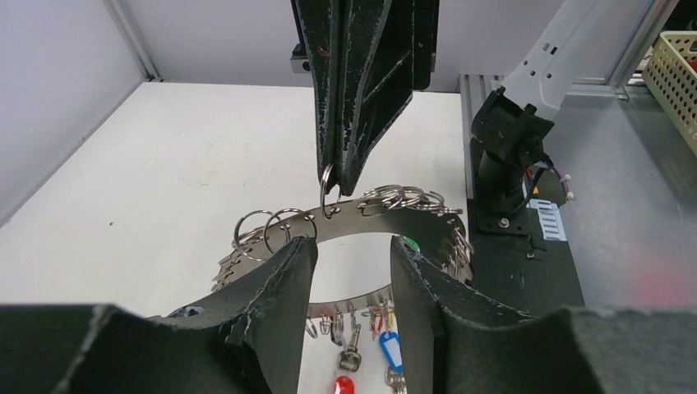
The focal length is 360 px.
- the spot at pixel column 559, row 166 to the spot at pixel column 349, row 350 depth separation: 17.1 cm.
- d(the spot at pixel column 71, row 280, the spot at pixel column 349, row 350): 38.1 cm.
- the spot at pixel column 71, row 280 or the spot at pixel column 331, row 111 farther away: The spot at pixel column 71, row 280.
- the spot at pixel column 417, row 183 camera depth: 54.9 cm.
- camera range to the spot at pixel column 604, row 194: 51.8 cm.
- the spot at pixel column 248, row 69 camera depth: 80.9 cm.
